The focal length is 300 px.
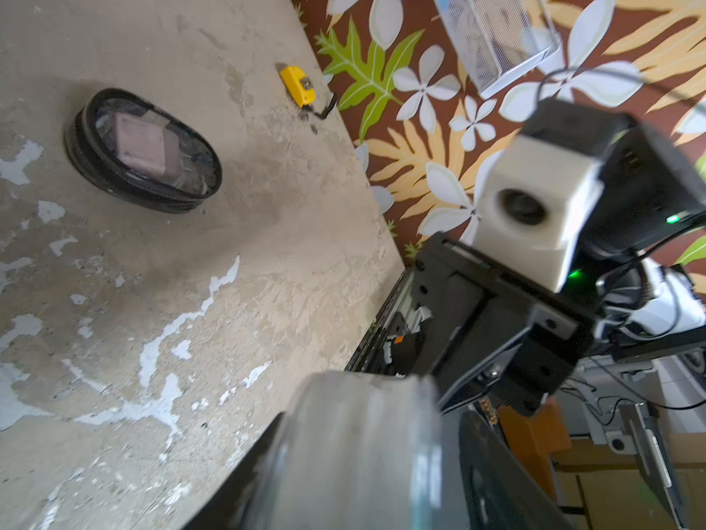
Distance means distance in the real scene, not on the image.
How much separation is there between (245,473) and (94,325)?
219 millimetres

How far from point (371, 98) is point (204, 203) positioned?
51.1 cm

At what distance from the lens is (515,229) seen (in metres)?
0.121

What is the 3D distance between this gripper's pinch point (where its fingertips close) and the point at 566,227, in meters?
0.096

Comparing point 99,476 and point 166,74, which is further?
point 166,74

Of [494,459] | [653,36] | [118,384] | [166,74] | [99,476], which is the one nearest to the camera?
[494,459]

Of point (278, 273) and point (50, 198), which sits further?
point (278, 273)

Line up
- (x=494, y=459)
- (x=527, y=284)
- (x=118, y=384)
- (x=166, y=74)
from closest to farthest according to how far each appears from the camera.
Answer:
(x=494, y=459) → (x=527, y=284) → (x=118, y=384) → (x=166, y=74)

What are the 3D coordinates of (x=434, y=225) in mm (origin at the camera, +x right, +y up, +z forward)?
(206, 92, 722)

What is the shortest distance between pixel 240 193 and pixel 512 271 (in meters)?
0.314

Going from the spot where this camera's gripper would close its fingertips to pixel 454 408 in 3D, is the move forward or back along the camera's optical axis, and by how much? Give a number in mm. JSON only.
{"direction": "forward", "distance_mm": 56}

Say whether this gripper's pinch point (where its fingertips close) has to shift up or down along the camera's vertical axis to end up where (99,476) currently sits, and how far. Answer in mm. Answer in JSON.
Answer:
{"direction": "down", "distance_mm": 77}

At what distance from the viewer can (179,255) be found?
0.940 feet

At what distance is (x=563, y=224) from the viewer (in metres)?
0.104

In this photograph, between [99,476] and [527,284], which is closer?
[527,284]

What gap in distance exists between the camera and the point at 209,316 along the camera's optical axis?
11.54 inches

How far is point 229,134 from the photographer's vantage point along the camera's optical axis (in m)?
0.378

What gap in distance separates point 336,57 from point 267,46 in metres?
0.239

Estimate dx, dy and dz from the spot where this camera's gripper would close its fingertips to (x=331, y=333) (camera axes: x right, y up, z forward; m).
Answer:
(-0.037, -0.041, 0.333)

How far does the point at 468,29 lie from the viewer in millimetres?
524

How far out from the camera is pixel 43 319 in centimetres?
20.6

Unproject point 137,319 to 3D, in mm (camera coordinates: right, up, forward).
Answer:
(-166, -40, 246)

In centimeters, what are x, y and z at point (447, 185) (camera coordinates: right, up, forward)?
(22.4, 17.5, 67.5)

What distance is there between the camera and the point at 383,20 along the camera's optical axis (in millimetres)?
618

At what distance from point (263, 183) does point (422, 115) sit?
0.423 m

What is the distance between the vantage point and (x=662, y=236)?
0.151m

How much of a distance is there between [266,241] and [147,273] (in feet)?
0.448
